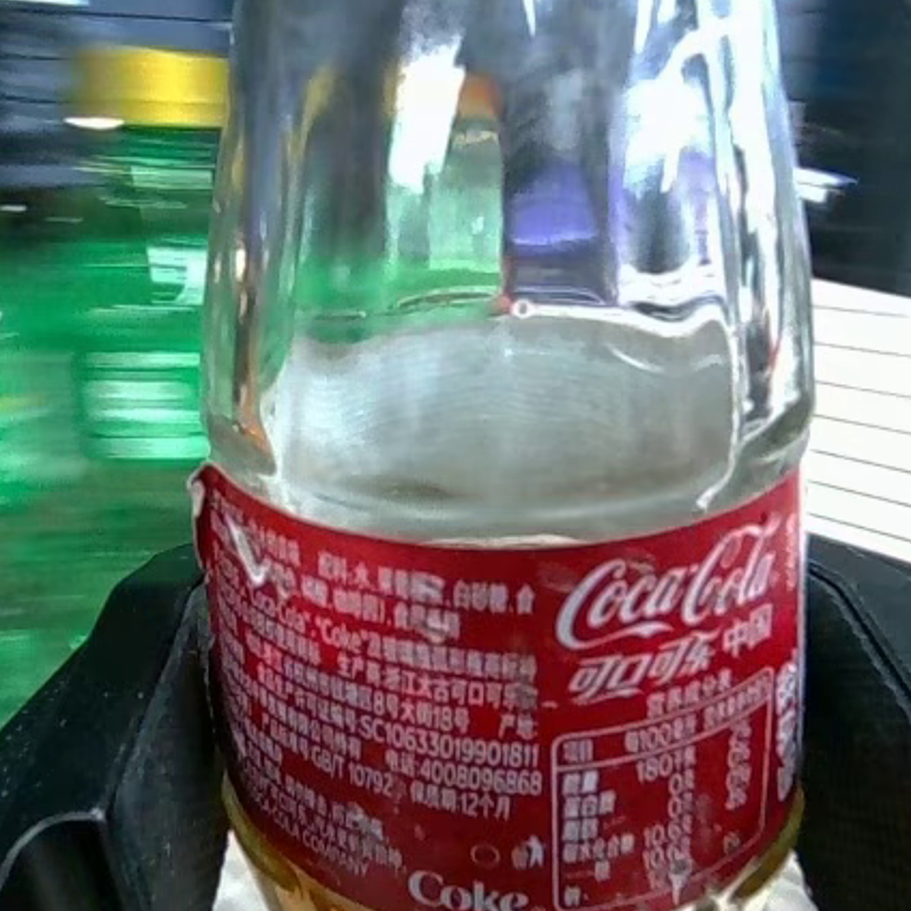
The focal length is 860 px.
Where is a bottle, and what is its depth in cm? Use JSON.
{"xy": [503, 622], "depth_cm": 5.7}
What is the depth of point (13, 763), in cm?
6.2
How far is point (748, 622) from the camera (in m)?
0.06
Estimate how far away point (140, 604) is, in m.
0.08
